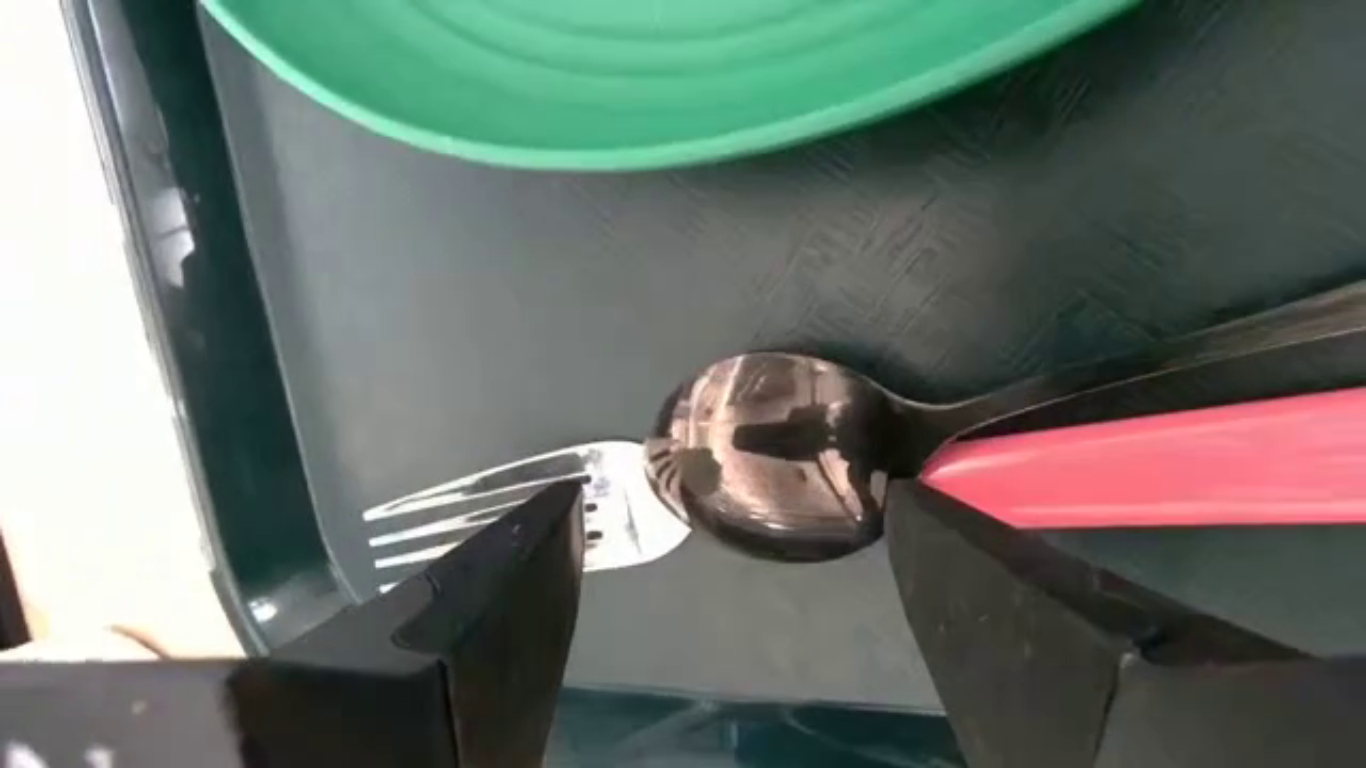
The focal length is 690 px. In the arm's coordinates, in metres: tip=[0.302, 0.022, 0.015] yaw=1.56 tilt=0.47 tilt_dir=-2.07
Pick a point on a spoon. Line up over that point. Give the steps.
Spoon: pixel (773, 451)
Where the gripper would land: (769, 496)
Gap right in the picture ~ 0.001 m
Gap up in the picture ~ 0.008 m
Picture right, in the arm's axes = (cos(yaw), sin(yaw)) = (cos(1.56), sin(1.56)) = (0.011, 1.000)
Picture up, in the arm's axes = (-sin(yaw), cos(yaw)) = (-1.000, 0.011)
Move = gap right * picture right + gap up * picture up = 0.001 * (0.011, 1.000) + 0.008 * (-1.000, 0.011) = (-0.008, 0.001) m
New position = tip + move = (0.302, 0.022) + (-0.008, 0.001) = (0.294, 0.023) m
Distance to move = sqrt((-0.008)**2 + 0.001**2) = 0.008 m
Already lined up (within 0.02 m)? 0.008 < 0.02, so yes
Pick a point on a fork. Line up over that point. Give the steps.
Fork: pixel (1164, 457)
Where the gripper would land: (769, 496)
Gap right in the picture ~ 0.057 m
Gap up in the picture ~ 0.011 m
Picture right, in the arm's axes = (cos(yaw), sin(yaw)) = (cos(1.56), sin(1.56)) = (0.011, 1.000)
Picture up, in the arm's axes = (-sin(yaw), cos(yaw)) = (-1.000, 0.011)
Move = gap right * picture right + gap up * picture up = 0.057 * (0.011, 1.000) + 0.011 * (-1.000, 0.011) = (-0.010, 0.057) m
New position = tip + move = (0.302, 0.022) + (-0.010, 0.057) = (0.292, 0.079) m
Distance to move = sqrt((-0.010)**2 + 0.057**2) = 0.058 m
Already lined up (within 0.02 m)? 0.058 >= 0.02, so no
